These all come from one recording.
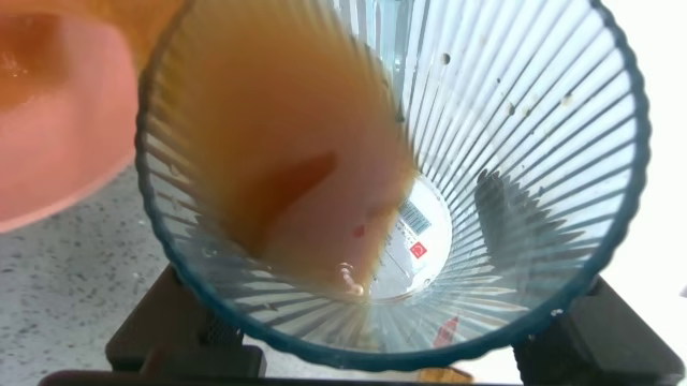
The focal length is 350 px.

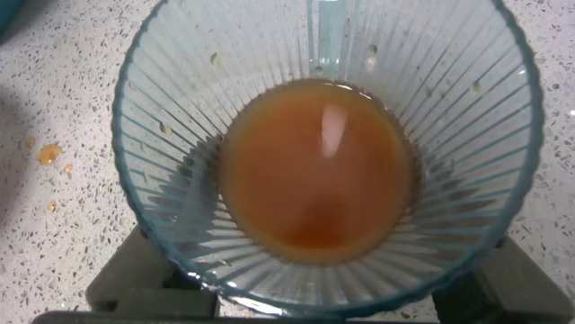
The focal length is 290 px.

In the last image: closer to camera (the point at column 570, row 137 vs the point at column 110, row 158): the point at column 570, row 137
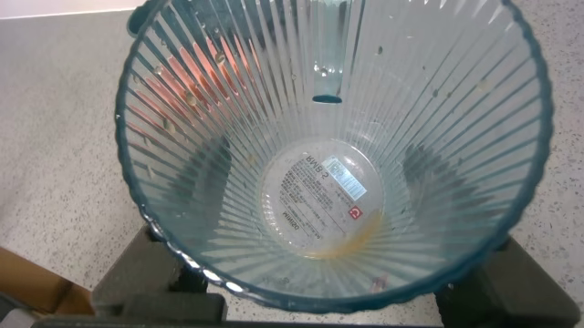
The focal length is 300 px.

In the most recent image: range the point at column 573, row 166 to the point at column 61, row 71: 89.0 centimetres
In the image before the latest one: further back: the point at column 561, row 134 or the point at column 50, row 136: the point at column 50, row 136
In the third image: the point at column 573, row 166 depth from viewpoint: 27.7 centimetres
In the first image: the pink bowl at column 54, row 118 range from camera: 13.5 centimetres
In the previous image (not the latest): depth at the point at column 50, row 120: 20.5 centimetres
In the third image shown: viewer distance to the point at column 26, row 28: 85.0 centimetres
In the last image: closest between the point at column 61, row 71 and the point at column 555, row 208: the point at column 555, row 208
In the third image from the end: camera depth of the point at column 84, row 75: 14.0 centimetres
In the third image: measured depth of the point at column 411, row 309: 25.3 centimetres
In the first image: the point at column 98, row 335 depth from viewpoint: 20.2 centimetres
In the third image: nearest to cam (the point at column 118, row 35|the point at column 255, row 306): the point at column 255, row 306
